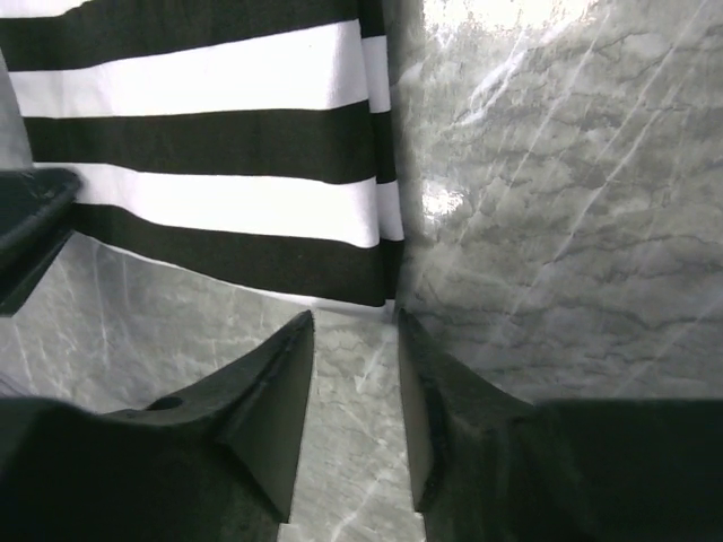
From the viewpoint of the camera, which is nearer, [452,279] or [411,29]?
[411,29]

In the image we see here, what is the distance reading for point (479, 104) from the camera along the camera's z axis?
11.2 cm

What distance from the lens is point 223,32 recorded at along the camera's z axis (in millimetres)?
129

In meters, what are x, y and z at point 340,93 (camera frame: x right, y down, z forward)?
(-0.008, -0.046, 0.116)

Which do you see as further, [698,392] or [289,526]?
[289,526]

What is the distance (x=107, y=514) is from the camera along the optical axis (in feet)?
0.135

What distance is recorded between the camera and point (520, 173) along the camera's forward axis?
113mm

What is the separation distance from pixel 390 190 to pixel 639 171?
0.063 meters

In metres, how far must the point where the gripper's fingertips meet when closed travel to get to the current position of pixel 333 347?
0.031

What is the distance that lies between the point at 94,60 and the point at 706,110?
0.200 meters

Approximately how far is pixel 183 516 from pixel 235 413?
0.016m

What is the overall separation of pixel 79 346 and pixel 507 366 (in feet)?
1.077

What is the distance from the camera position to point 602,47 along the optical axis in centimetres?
9.4

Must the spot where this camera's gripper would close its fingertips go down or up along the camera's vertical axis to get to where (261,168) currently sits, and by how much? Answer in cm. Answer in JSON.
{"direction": "up", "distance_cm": 5.0}

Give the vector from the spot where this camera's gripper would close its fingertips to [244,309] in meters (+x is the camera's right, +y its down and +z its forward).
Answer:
(-0.051, 0.000, 0.049)

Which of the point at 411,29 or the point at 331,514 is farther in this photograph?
the point at 331,514

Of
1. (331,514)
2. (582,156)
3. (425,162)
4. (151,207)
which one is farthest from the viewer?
(331,514)

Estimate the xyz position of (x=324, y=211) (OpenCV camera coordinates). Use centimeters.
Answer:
(-1.4, -1.7, 13.4)

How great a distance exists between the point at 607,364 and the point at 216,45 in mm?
145

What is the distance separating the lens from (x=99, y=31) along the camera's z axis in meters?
0.162

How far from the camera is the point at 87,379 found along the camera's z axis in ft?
1.151

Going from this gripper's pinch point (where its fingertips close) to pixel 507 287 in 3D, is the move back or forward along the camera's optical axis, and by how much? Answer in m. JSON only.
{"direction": "back", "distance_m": 0.023}

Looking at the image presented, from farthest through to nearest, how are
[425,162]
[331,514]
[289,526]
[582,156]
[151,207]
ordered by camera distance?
[289,526] > [331,514] > [151,207] > [425,162] > [582,156]

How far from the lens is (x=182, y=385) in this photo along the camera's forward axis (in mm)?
261

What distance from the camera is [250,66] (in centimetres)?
12.8

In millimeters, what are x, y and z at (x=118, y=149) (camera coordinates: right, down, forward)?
(-103, -49, 180)

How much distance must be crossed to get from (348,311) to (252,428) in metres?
0.075
